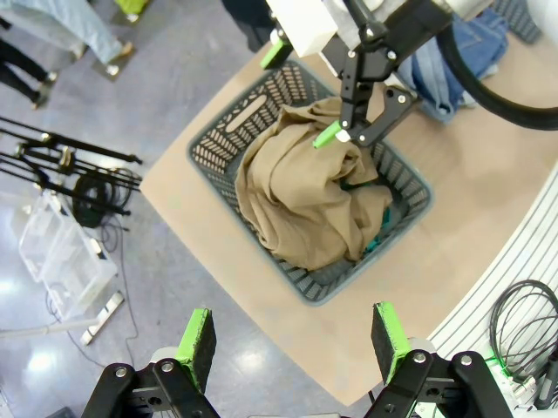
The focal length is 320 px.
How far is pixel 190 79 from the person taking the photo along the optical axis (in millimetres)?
1658

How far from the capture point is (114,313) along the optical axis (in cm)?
163.0

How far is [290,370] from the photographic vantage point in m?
1.372

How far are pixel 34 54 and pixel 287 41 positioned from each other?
11.457 feet

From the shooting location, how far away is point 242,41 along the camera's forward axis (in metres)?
1.607

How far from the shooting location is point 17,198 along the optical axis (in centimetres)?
197.6

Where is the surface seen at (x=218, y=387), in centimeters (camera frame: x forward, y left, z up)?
(144.0, 31.2, -92.3)

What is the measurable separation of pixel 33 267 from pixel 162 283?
1.058 meters

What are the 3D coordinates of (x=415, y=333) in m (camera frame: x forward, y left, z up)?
(0.469, -0.229, -0.207)

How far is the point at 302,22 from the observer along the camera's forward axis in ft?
0.708

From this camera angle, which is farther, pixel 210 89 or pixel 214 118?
pixel 210 89

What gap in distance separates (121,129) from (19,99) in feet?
5.534

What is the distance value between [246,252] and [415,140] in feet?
1.164

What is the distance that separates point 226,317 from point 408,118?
1.277 metres

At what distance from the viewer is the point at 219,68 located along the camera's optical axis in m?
1.620

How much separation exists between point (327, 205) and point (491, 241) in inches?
11.90

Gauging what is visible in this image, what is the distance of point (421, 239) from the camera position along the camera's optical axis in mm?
485

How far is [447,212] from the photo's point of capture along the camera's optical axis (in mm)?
478

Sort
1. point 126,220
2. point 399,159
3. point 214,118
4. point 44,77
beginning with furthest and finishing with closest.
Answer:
point 44,77 → point 126,220 → point 214,118 → point 399,159

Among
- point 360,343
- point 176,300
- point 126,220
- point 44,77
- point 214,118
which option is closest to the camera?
point 214,118

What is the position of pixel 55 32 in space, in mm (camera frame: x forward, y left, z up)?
(1577, 1590, 1265)

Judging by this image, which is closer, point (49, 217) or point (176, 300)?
point (176, 300)
